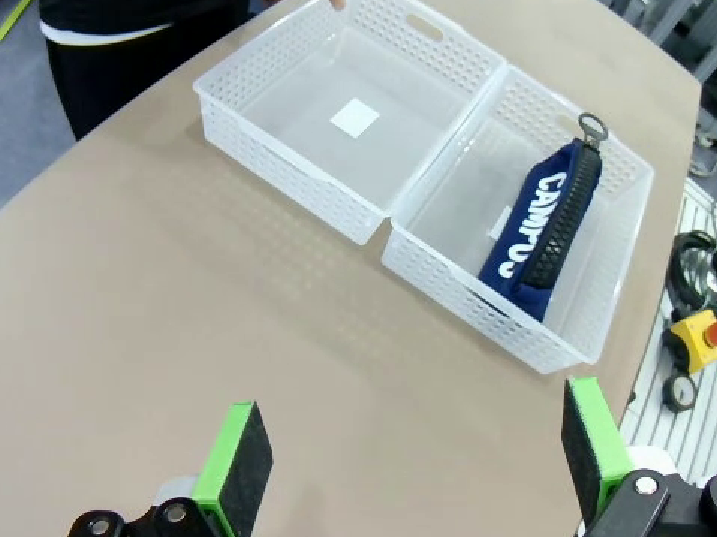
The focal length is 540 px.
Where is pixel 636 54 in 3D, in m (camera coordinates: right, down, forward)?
(0.499, -0.380, 0.830)

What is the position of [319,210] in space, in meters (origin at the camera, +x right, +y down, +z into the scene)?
(-0.036, -0.054, 0.497)

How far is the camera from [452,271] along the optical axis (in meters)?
0.436

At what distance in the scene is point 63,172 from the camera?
0.462m

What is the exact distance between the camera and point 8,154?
4.680 ft

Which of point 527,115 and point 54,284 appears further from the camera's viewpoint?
point 527,115

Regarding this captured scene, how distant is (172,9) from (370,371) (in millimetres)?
503

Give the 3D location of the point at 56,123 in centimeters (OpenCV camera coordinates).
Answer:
(-97.3, -46.0, 151.4)

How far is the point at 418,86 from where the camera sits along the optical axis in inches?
24.61

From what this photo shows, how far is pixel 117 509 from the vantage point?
352 mm

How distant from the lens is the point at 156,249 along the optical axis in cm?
45.5

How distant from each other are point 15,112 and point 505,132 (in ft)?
5.271

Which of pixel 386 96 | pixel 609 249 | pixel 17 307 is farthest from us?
pixel 386 96

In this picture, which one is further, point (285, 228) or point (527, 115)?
point (527, 115)

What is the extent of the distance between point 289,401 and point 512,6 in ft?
2.300

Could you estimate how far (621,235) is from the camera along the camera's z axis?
0.533m

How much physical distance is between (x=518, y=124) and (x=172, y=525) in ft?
2.039

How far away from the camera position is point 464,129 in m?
0.538

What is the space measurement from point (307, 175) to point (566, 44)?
0.560 m

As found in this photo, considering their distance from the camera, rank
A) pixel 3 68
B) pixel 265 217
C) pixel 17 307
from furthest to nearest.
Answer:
pixel 3 68
pixel 265 217
pixel 17 307

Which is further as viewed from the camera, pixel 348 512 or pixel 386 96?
pixel 386 96

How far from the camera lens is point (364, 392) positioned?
445mm

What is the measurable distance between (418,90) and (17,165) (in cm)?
138.0
